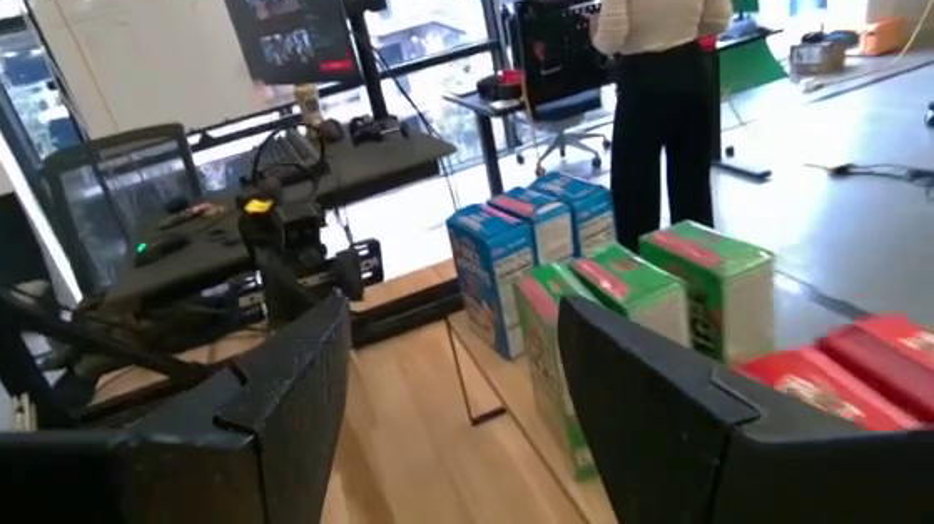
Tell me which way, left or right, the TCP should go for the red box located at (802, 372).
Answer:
right
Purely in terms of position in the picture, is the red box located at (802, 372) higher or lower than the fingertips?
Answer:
lower
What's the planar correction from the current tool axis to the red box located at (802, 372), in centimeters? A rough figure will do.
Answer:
right 16 centimeters, then down 9 centimeters
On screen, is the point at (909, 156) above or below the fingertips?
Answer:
above
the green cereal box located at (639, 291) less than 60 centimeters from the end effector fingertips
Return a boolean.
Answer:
true
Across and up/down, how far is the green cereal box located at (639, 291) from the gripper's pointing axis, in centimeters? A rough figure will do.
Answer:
right 13 centimeters, then down 10 centimeters
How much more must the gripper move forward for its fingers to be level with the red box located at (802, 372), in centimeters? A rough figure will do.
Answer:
10 centimeters
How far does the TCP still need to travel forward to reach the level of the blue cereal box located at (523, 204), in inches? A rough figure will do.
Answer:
14 inches
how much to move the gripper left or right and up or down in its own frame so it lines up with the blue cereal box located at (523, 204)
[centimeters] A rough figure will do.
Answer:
right 9 centimeters, then down 10 centimeters
